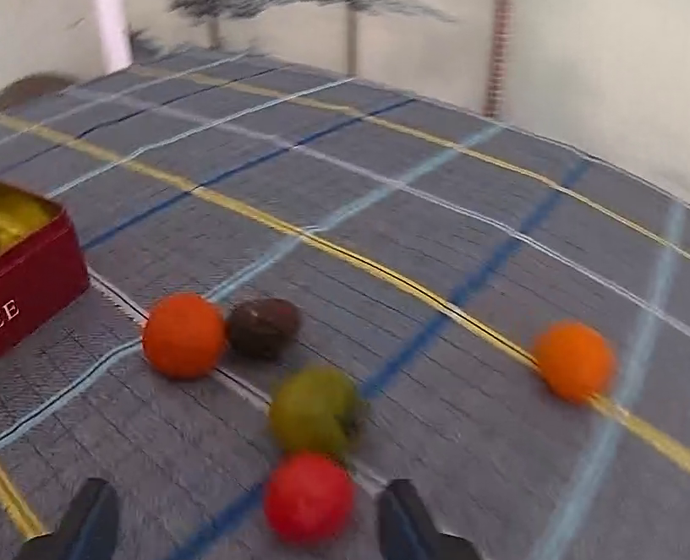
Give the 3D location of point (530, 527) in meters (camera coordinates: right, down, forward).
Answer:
(0.075, 0.090, 0.174)

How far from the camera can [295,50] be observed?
129.7 cm

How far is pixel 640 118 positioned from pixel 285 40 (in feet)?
3.07

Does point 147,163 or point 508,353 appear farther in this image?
point 147,163

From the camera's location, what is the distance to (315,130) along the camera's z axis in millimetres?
469

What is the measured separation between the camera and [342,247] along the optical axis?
313 mm

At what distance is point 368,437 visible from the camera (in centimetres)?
20.4

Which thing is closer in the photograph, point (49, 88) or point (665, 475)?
point (665, 475)

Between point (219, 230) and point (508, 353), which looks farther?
point (219, 230)

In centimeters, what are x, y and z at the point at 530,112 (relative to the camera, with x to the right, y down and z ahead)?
(32.6, -29.1, 82.7)

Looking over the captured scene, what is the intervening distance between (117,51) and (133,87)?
139.1 centimetres

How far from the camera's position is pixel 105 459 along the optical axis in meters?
0.18

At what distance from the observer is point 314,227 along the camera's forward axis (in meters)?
0.33

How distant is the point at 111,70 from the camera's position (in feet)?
5.78

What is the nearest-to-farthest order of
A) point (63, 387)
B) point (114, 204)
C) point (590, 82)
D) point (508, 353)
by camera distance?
1. point (63, 387)
2. point (508, 353)
3. point (114, 204)
4. point (590, 82)

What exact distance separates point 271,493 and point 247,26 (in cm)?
145.1

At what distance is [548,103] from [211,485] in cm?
82.7

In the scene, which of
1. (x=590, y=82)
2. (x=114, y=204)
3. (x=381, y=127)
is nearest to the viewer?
(x=114, y=204)

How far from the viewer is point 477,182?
0.40 metres

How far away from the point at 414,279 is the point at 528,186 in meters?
0.18

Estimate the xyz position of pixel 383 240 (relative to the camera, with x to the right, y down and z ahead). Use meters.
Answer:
(0.024, -0.025, 0.322)

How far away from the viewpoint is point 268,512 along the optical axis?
0.16 m
